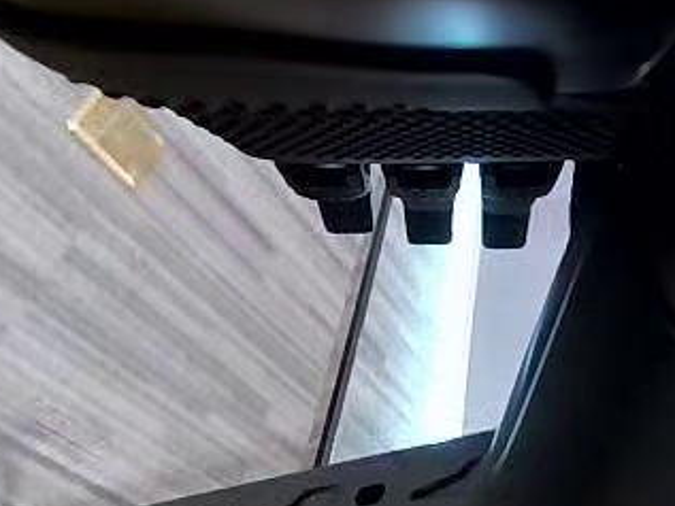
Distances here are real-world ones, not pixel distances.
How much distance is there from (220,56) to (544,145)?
41 mm

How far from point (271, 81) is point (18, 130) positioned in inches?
39.36

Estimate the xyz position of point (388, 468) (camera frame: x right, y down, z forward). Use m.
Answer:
(0.015, 0.064, 0.187)

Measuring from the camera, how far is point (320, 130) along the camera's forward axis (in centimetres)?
9.5

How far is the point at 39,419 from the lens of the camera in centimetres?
91.0

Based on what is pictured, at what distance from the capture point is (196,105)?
0.082m

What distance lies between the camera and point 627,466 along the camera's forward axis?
0.072 m

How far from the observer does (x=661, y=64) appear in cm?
5.9

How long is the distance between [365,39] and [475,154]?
1.30 inches

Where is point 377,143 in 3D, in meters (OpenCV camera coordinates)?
(0.006, -0.016, 0.095)

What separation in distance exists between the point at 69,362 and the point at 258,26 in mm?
959

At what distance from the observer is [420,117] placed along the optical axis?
0.275 ft

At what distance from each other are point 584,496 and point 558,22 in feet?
0.189

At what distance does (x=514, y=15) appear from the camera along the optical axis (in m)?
0.060

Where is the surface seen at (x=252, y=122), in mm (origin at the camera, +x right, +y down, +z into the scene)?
(-11, -17, 93)

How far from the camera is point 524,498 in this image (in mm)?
88

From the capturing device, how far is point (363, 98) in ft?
0.239
